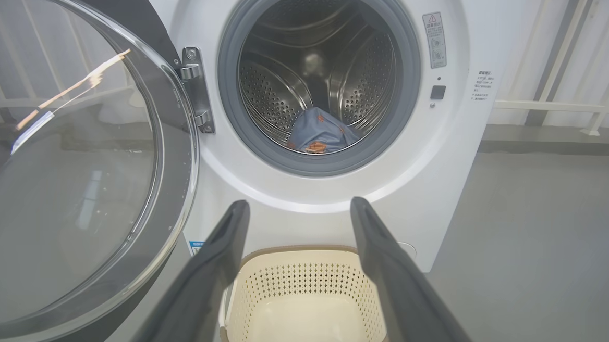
[INFO] estimated depth of pixel [584, 154]: 120.9cm
[INFO] measured distance the washing machine door located at [78, 161] to pixel [445, 9]: 51.7cm
[INFO] measured distance pixel [417, 110] to pixel [512, 320]: 51.3cm
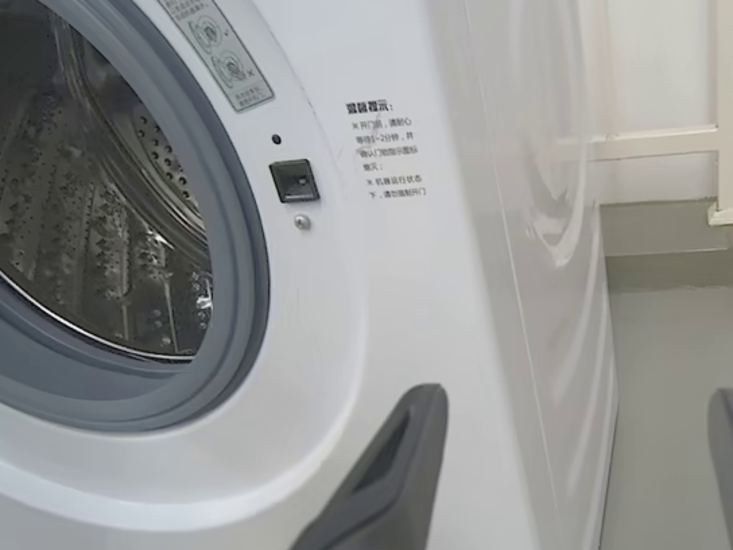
[INFO] estimated depth of pixel [690, 266]: 99.1cm
[INFO] measured distance pixel [557, 359] to pixel [271, 305]: 20.4cm
[INFO] measured distance pixel [23, 399] to pixel [724, 200]: 98.0cm
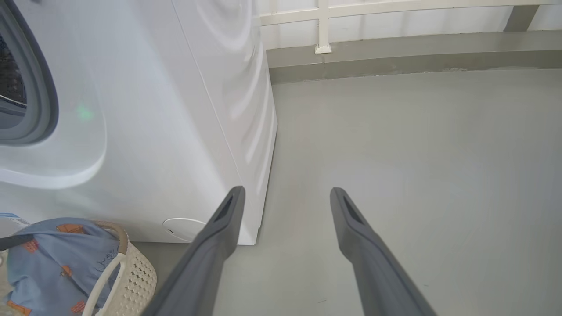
[INFO] estimated depth of pixel [95, 98]: 22.0cm
[INFO] measured distance the white rail located at [322, 26] to pixel [334, 106]: 35.6cm
[INFO] measured distance pixel [418, 270] to pixel [95, 98]: 52.3cm
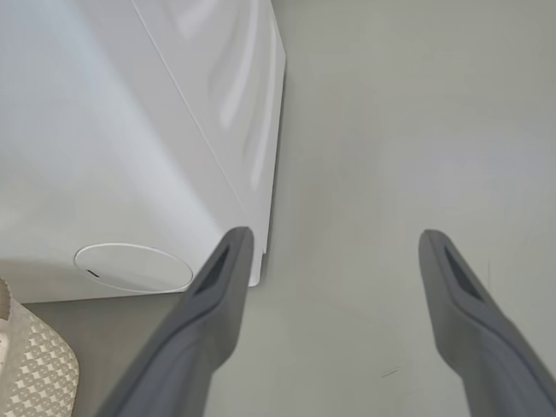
[INFO] estimated depth of the washing machine located at [33, 79]: 23.5cm
[INFO] measured distance the washing machine located at [33, 79] to pixel [82, 178]: 8.6cm
[INFO] measured distance pixel [395, 411] to pixel [393, 392]: 1.5cm
